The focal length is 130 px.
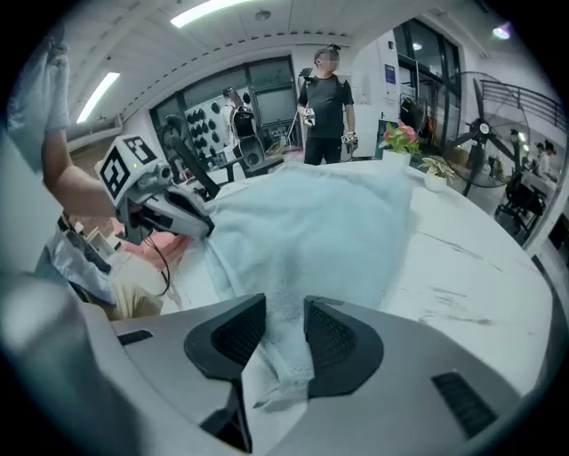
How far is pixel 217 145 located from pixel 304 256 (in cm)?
361.5

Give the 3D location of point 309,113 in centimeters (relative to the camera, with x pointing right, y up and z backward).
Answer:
(22.5, 109.0, -101.3)

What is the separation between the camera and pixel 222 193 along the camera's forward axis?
0.37 metres

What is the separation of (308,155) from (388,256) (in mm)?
1566

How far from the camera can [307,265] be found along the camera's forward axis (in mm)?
209

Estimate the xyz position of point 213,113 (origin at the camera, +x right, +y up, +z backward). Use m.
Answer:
(-1.610, 2.619, -2.234)

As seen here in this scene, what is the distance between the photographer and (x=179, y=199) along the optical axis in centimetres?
19.0

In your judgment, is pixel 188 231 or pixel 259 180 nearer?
pixel 188 231

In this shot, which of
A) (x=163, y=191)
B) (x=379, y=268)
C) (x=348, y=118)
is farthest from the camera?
(x=348, y=118)

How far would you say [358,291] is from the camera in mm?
112

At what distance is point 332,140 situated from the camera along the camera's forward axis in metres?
1.18

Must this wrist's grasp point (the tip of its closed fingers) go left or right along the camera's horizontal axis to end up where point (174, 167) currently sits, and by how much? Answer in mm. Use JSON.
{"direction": "left", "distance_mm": 2955}

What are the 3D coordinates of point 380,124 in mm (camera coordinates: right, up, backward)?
(1974, 2202, -2004)

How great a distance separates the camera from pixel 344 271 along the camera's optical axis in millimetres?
187

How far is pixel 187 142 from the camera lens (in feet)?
8.26

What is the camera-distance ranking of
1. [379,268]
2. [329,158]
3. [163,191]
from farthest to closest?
[329,158] → [163,191] → [379,268]

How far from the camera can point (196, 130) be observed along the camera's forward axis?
2.39 metres

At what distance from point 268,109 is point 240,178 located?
1.65 m

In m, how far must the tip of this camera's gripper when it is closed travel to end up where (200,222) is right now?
0.16

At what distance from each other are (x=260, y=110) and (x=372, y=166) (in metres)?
3.19

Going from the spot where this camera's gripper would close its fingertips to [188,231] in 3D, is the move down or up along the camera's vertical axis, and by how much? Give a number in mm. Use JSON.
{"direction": "up", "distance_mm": 52}

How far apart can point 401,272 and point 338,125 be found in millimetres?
1493

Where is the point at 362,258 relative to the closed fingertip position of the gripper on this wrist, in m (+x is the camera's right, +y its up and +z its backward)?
(0.088, 0.023, -0.022)

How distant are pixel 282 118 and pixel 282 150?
2.593ft

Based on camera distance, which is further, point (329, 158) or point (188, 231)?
point (329, 158)

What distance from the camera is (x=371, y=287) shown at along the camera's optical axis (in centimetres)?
11.2

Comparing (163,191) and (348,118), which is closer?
(163,191)
